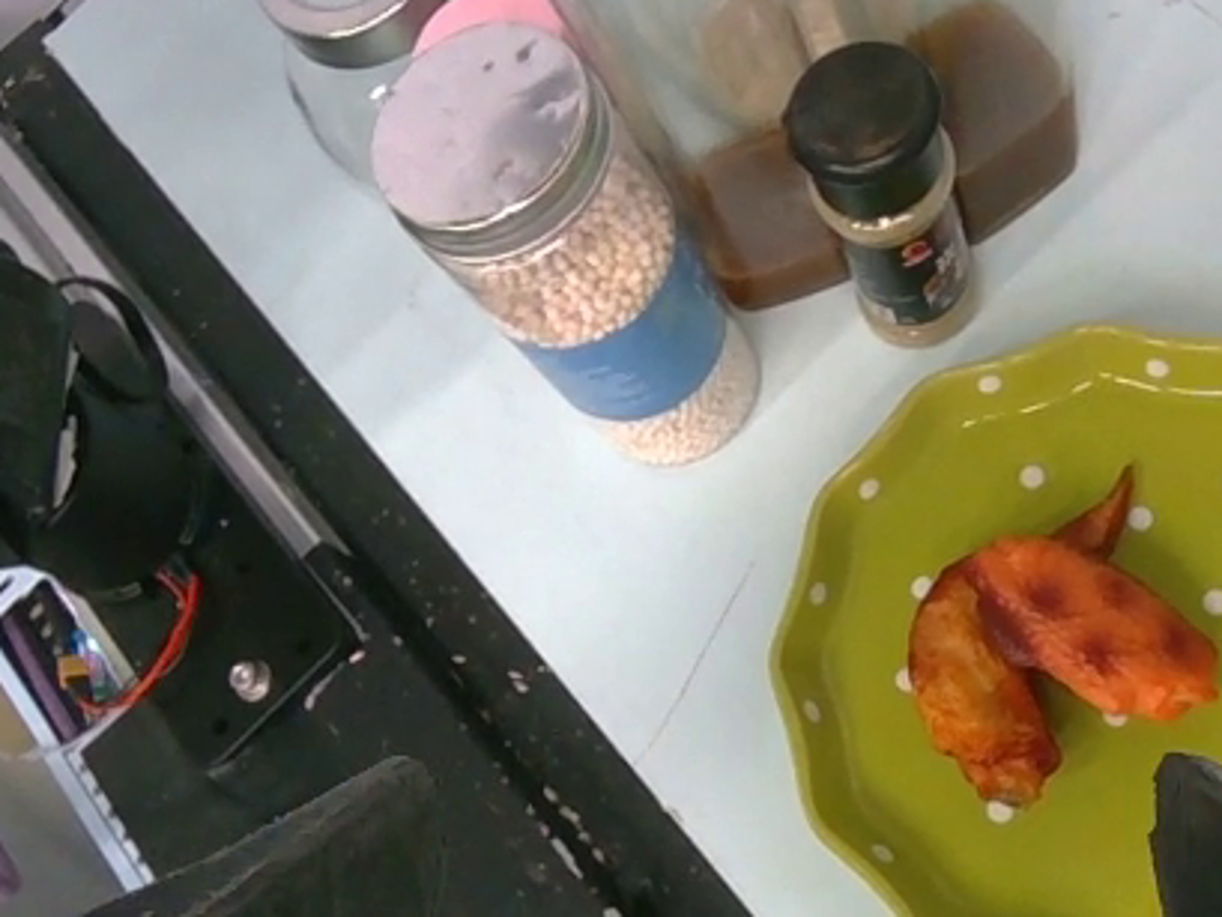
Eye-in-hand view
<question>Which way would you flick the small black-capped spice jar at x=870, y=150, right or left from the camera's view, to widen its gap to the bead-filled jar at x=530, y=198?</question>
<answer>right</answer>
<question>Which of the small black-capped spice jar at x=870, y=150 or the bead-filled jar at x=530, y=198 would come nearer the other if slid leftward in the camera's view?</question>
<answer>the small black-capped spice jar</answer>
